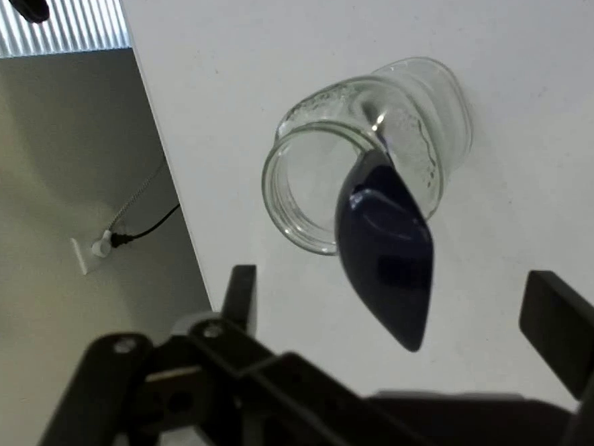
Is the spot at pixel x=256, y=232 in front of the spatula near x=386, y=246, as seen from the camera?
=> No.
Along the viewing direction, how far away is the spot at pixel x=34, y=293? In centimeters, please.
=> Approx. 79.8 cm.
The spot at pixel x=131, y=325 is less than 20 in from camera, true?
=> No.
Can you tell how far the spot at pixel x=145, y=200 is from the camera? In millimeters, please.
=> Approx. 1002 mm.
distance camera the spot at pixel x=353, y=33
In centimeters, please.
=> Approx. 35.0 cm.
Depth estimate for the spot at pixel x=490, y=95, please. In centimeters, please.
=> Approx. 32.3 cm.
